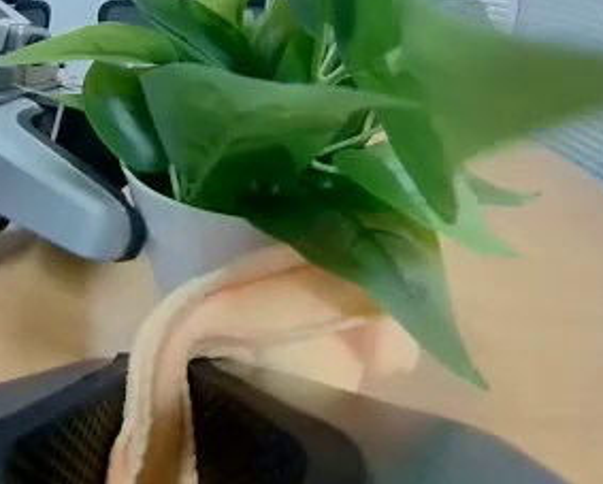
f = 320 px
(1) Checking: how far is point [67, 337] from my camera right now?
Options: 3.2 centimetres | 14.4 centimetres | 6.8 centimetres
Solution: 14.4 centimetres
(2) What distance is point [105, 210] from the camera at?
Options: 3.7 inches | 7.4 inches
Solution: 3.7 inches
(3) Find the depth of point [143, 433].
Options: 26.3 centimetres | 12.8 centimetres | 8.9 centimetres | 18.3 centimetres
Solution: 8.9 centimetres
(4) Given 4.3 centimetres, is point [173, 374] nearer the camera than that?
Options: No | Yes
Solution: No
